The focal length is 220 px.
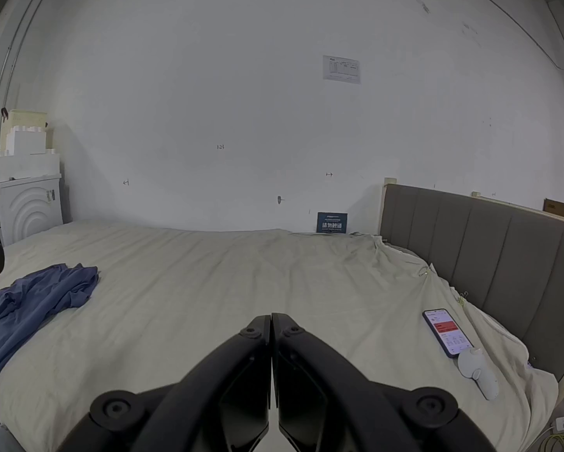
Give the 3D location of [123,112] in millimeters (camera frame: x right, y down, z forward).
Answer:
(-1003, -719, 1043)

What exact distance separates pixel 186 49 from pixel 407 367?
1.688m

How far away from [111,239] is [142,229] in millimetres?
231

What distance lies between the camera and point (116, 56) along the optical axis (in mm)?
922

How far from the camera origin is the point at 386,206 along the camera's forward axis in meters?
1.093

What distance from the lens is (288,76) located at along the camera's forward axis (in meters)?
1.055

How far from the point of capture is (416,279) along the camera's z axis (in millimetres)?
630

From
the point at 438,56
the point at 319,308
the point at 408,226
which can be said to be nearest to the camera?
the point at 319,308

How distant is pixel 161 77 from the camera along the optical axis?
100.8 cm

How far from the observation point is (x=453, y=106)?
1.085m

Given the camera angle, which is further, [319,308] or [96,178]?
[96,178]

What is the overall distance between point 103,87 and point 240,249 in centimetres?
146.9

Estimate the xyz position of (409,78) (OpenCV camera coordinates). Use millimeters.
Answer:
(823, -928, 1052)

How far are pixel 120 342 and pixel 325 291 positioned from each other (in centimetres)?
53.0

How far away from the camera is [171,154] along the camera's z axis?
113.4 cm

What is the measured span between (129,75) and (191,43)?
1.520 feet

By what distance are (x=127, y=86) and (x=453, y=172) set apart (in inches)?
87.97

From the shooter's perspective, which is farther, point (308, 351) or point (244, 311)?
point (244, 311)

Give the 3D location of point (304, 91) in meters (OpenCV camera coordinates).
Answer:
(0.132, -0.744, 1.081)

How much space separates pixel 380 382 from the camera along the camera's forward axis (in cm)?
30.3

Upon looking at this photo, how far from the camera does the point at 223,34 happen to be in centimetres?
96.0

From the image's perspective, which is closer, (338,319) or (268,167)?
(338,319)

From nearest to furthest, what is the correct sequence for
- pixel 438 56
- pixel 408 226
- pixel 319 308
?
pixel 319 308, pixel 408 226, pixel 438 56
